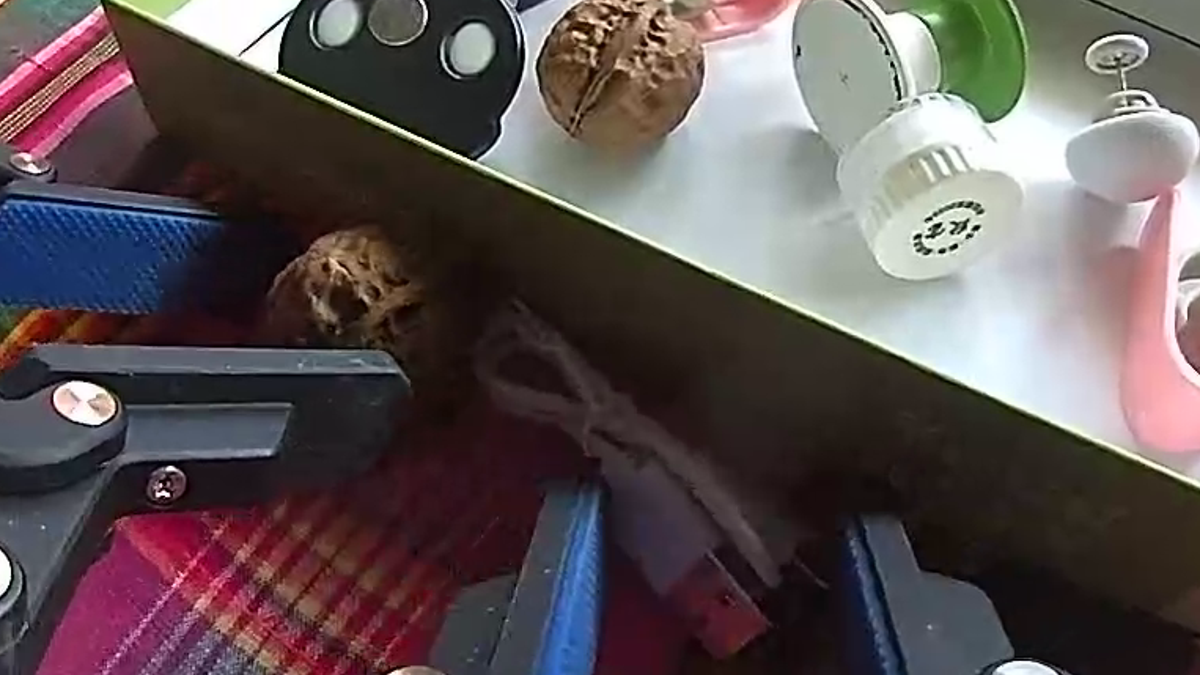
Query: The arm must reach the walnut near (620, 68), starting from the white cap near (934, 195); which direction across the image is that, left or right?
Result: Left
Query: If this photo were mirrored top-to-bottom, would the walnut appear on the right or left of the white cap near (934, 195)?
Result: Left
